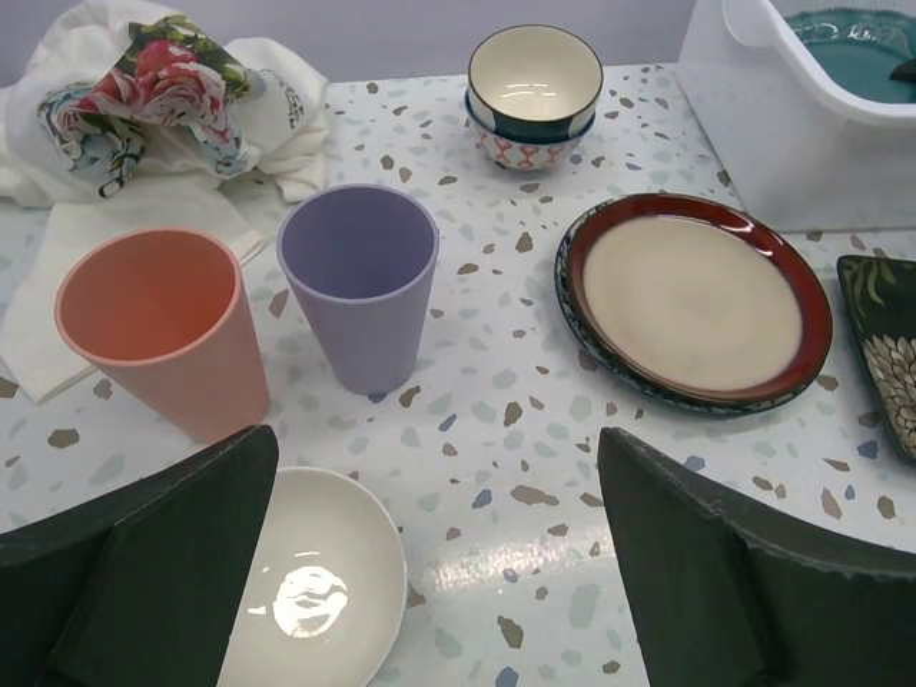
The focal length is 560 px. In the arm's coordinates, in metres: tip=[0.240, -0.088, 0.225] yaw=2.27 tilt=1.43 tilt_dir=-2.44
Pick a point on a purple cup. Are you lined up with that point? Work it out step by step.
Purple cup: at (358, 249)
Going straight down, the gripper lands at: (433, 591)
Offset right in the picture ≈ -0.053 m
Offset up in the picture ≈ 0.182 m
Picture right, in the arm's axes = (cos(yaw), sin(yaw)) = (cos(2.27), sin(2.27)) = (-0.644, 0.765)
Picture up, in the arm's axes = (-sin(yaw), cos(yaw)) = (-0.765, -0.644)
Move = offset right × picture right + offset up × picture up = -0.053 × (-0.644, 0.765) + 0.182 × (-0.765, -0.644) = (-0.105, -0.158) m
New position = tip + move = (0.240, -0.088) + (-0.105, -0.158) = (0.135, -0.246) m
Length of the move = √((-0.105)² + (-0.158)²) = 0.190 m
Lined up (within 0.02 m)? 0.190 ≥ 0.02, so no
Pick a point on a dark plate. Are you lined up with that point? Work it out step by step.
Dark plate: at (754, 400)
Going straight down, the gripper lands at: (433, 591)
Offset right in the picture ≈ 0.212 m
Offset up in the picture ≈ 0.115 m
Picture right, in the arm's axes = (cos(yaw), sin(yaw)) = (cos(2.27), sin(2.27)) = (-0.644, 0.765)
Picture up, in the arm's axes = (-sin(yaw), cos(yaw)) = (-0.765, -0.644)
Move = offset right × picture right + offset up × picture up = 0.212 × (-0.644, 0.765) + 0.115 × (-0.765, -0.644) = (-0.225, 0.088) m
New position = tip + move = (0.240, -0.088) + (-0.225, 0.088) = (0.015, 0.000) m
Length of the move = √((-0.225)² + 0.088²) = 0.242 m
Lined up (within 0.02 m)? 0.242 ≥ 0.02, so no
